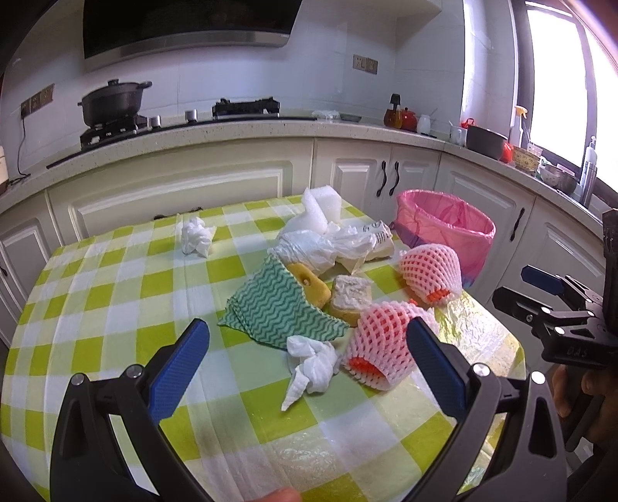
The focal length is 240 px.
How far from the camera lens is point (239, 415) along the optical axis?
176mm

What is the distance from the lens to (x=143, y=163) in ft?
1.362

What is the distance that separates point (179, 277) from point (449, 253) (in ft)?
1.313

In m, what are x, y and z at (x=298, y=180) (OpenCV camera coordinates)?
(-0.026, -0.202, 0.634)

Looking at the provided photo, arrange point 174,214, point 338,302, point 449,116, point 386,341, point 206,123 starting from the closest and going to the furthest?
point 386,341 < point 338,302 < point 206,123 < point 174,214 < point 449,116

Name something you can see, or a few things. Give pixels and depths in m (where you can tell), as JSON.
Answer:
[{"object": "green-checked table", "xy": [97, 294]}, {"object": "green wavy cloth", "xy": [276, 308], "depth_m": 0.232}, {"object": "crumpled white tissue", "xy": [311, 365], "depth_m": 0.191}]

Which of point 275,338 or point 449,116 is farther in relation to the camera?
point 449,116

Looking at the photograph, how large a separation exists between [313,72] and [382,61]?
0.481 metres

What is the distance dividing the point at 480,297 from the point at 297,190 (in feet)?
2.753

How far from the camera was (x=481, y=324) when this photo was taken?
0.276 m

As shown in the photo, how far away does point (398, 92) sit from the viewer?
1123 mm

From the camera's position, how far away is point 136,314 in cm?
25.4

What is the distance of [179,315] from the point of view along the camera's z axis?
26.6 centimetres

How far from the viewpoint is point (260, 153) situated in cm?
54.2

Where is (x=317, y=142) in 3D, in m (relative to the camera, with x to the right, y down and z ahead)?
(0.026, -0.299, 0.590)

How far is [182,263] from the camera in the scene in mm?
355

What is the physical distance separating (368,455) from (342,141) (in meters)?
0.684
